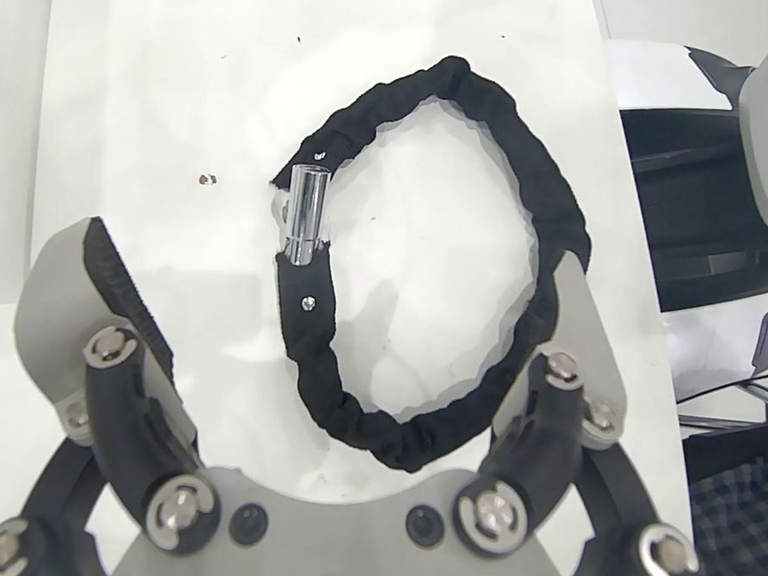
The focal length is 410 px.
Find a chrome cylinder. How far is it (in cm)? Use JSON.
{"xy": [307, 179], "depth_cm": 19.4}
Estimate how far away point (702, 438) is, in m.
0.461
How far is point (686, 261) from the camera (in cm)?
61.9
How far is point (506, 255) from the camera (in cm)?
25.5
